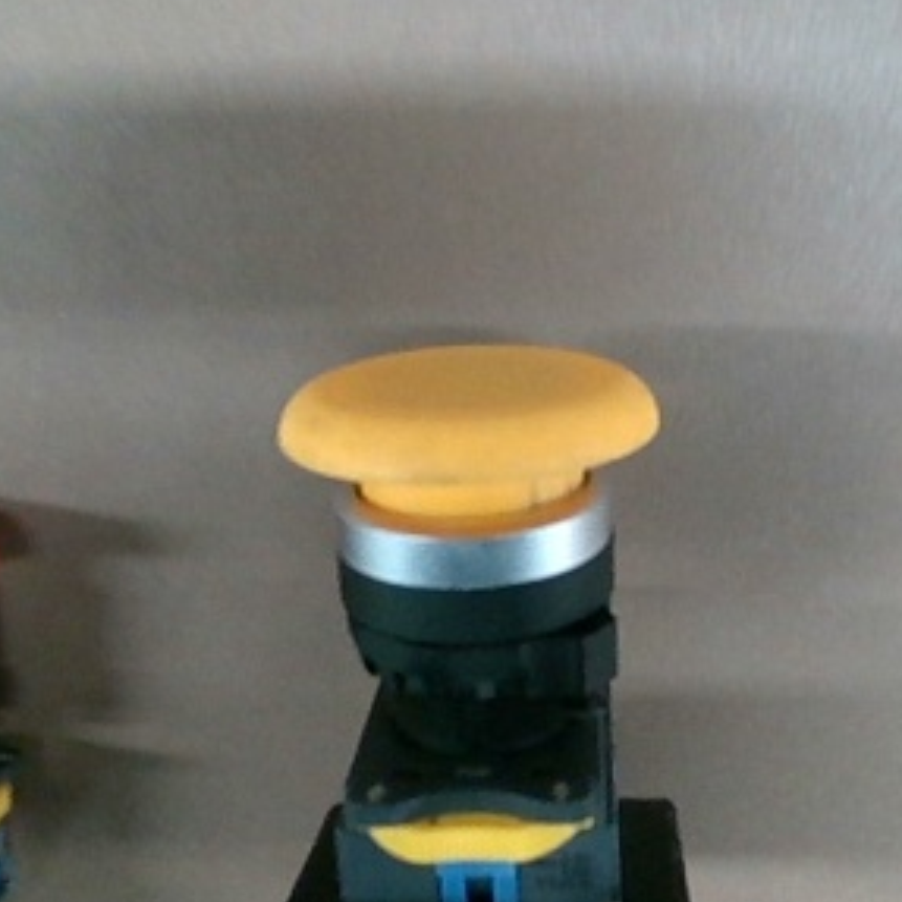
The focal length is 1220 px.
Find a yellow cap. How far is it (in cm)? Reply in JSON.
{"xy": [469, 416], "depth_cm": 13.0}
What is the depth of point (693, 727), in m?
0.184
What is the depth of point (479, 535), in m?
0.125
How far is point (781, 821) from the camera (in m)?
0.187
